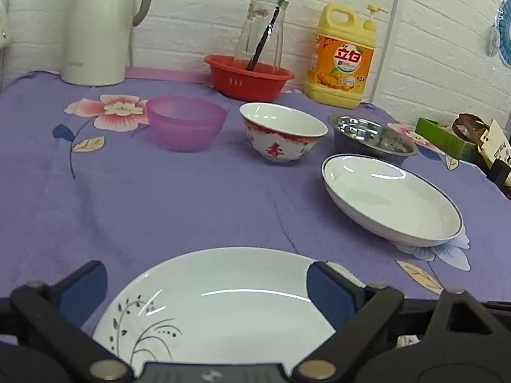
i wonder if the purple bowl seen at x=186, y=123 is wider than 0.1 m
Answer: No
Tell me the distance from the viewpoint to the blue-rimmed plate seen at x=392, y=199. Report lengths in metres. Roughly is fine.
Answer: 0.39
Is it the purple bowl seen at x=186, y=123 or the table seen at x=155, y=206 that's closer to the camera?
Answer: table
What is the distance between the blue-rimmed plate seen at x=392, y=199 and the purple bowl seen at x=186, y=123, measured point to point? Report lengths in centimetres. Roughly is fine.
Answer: 26
